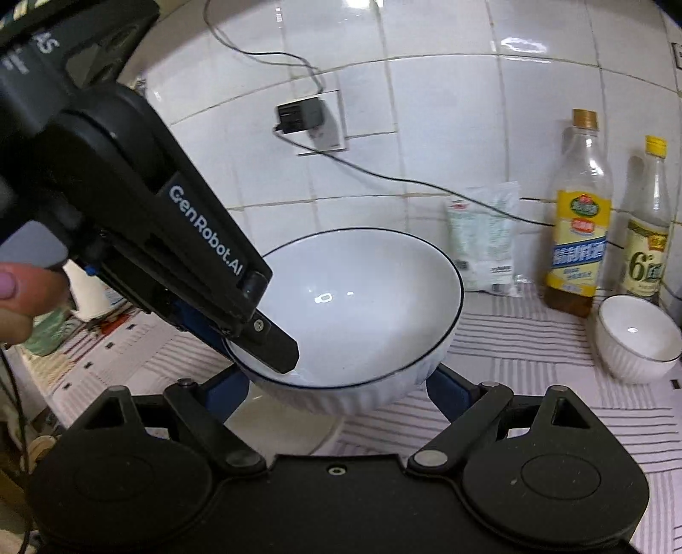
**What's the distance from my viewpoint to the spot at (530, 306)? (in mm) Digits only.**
374

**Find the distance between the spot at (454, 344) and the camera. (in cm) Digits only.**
34.3

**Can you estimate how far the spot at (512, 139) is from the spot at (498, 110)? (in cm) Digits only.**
4.3

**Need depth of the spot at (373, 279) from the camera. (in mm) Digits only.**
183

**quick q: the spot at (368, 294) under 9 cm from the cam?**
nope

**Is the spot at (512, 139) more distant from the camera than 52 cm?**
nope

